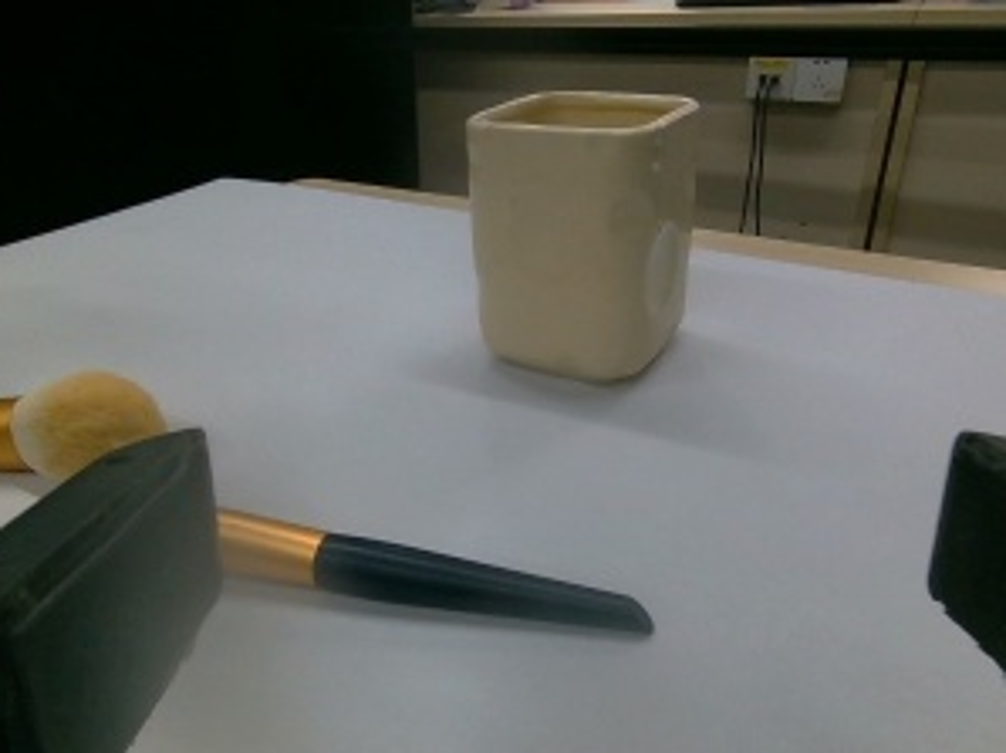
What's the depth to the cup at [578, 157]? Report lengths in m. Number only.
0.270
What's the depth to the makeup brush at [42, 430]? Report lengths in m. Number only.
0.254
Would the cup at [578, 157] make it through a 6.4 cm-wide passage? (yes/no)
No
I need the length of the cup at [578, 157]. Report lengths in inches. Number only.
5.3
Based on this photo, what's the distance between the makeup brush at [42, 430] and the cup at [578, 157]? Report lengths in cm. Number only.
21.4
